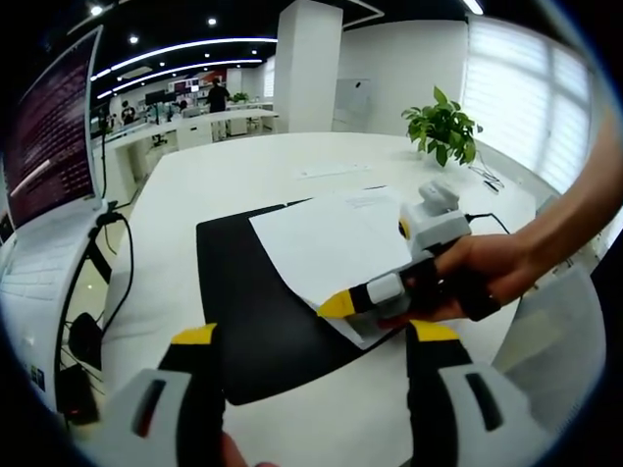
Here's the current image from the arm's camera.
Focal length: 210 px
the folder at pixel (x=233, y=291) camera depth: 251 mm
distance camera to point (x=305, y=81): 2256 mm
nearest to cam (point (x=349, y=261)|point (x=316, y=390)): point (x=316, y=390)
point (x=172, y=186) distance to camera: 489 mm
straight-line distance point (x=172, y=186) to the folder at pixel (x=233, y=291): 437 mm
depth reading for point (x=181, y=310): 216 mm
point (x=199, y=235) observed depth: 333 mm
